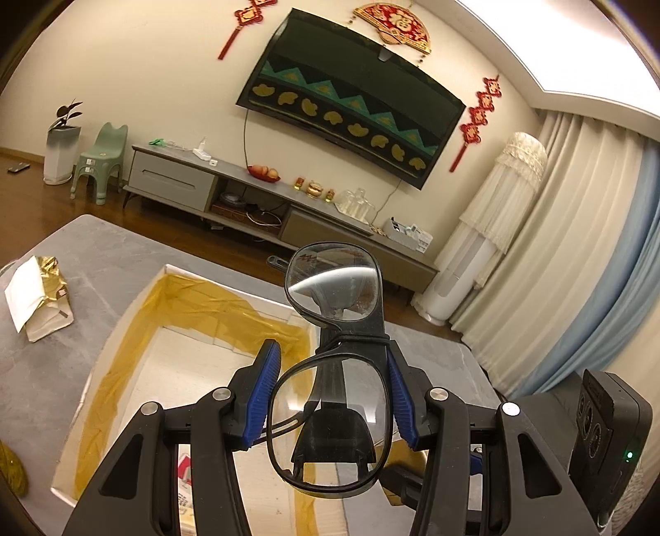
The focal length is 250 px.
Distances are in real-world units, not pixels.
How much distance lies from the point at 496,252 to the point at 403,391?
206.1 cm

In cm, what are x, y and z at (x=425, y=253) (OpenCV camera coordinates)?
(84.5, -22.8, 211.2)

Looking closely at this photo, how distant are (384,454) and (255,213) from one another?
1630 millimetres

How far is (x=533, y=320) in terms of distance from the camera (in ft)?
4.522

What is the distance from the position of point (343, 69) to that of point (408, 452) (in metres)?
1.783

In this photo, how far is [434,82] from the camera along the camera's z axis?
1.263 m

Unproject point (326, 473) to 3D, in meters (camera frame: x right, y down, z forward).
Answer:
(-0.001, 0.078, 0.080)

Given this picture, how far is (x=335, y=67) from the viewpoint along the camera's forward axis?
117.6 cm

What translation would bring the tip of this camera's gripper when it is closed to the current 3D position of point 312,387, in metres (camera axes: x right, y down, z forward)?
(-0.007, 0.010, -0.031)

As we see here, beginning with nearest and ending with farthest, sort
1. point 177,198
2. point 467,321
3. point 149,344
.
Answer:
point 149,344 < point 177,198 < point 467,321

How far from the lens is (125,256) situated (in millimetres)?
400

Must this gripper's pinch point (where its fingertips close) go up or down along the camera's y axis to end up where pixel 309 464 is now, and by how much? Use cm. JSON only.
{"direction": "down", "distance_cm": 4.0}

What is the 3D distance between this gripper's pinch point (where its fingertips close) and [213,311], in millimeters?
254

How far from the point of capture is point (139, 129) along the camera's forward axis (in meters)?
1.202

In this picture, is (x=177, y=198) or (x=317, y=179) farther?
(x=317, y=179)

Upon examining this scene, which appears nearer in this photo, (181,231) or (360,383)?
(360,383)

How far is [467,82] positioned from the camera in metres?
1.337

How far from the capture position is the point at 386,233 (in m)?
1.890

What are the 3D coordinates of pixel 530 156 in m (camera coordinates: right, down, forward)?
(1.490, -0.910, 1.273)

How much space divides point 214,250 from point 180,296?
1.221 m

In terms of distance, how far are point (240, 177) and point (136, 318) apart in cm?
131.7

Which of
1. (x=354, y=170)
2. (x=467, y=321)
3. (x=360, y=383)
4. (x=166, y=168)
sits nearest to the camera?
(x=360, y=383)

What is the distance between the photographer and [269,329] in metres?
0.353

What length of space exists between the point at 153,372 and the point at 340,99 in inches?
65.46

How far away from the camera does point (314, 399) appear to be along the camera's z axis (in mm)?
97

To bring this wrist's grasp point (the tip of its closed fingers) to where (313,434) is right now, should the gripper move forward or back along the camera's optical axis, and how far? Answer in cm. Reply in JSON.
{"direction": "back", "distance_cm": 4.2}

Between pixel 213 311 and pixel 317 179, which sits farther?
pixel 317 179
